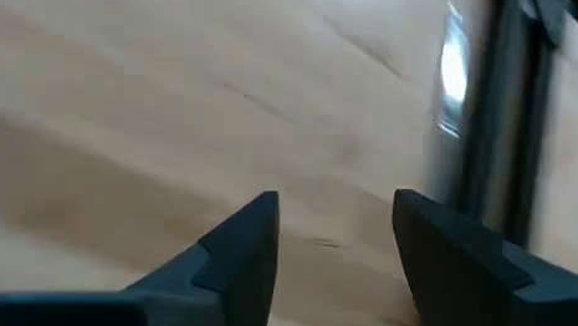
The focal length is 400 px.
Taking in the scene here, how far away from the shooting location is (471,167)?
0.973ft

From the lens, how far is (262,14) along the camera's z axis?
241mm

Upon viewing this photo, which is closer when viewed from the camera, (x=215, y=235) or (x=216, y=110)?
(x=215, y=235)

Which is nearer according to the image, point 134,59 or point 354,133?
point 134,59

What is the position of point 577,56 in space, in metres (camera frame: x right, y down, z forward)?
(0.296, -0.109, 0.393)

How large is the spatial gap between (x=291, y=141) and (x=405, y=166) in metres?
0.088

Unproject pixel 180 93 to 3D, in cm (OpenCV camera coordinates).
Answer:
(-5.7, -3.7, 21.4)

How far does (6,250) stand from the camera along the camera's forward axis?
0.573 feet

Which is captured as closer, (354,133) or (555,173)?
(354,133)

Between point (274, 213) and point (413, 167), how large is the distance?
20.7cm

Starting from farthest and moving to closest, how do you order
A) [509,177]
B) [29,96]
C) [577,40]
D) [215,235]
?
[577,40] > [509,177] > [29,96] > [215,235]

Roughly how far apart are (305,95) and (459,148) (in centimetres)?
13.5

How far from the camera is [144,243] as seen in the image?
0.198 metres

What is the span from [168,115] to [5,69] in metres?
0.072

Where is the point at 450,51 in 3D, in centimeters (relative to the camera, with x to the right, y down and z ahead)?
(12.9, -8.9, 31.2)

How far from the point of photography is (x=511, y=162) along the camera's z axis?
1.025 ft

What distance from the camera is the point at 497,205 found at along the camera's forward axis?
0.296m

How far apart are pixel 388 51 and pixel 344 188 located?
106 millimetres

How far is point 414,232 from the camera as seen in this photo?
0.090 metres

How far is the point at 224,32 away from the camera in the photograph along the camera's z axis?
0.750ft

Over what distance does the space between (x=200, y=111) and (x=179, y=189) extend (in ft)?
0.141

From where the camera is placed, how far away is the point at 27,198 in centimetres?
18.0

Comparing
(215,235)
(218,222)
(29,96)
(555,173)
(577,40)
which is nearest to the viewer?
(215,235)
